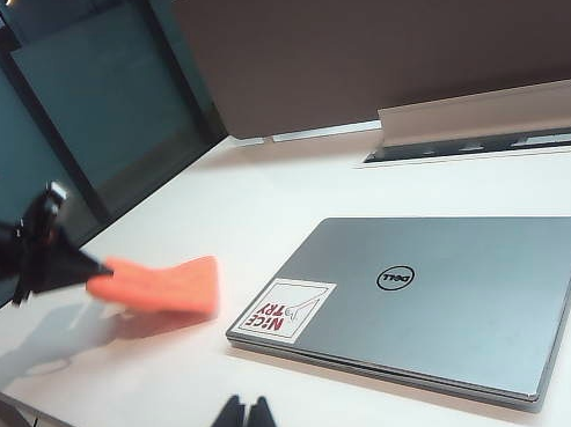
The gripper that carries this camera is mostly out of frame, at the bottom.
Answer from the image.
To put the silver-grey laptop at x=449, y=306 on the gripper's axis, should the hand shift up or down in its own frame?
You'd move down.
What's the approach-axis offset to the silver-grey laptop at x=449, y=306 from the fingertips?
Around 309 mm to go.
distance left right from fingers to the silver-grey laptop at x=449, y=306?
Looks like 141 mm to the right.
